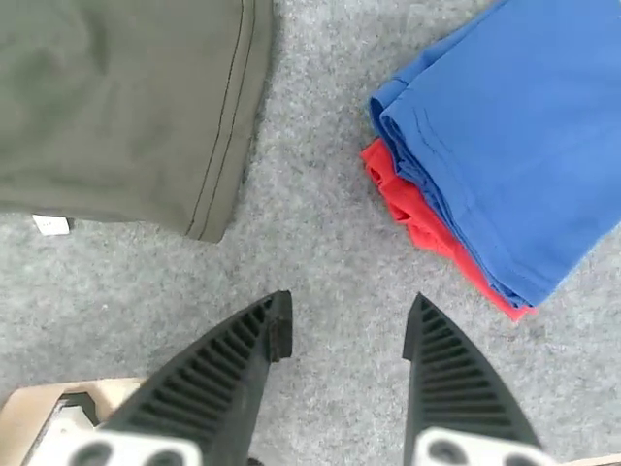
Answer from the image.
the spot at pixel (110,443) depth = 0.07 m
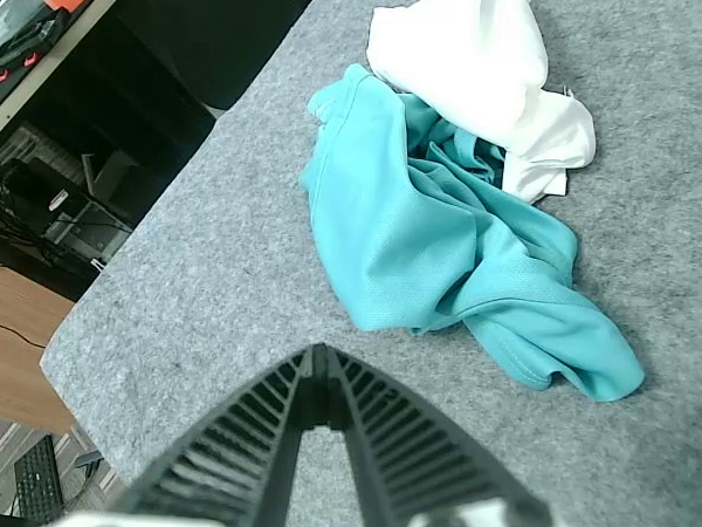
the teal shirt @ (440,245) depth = 0.25 m
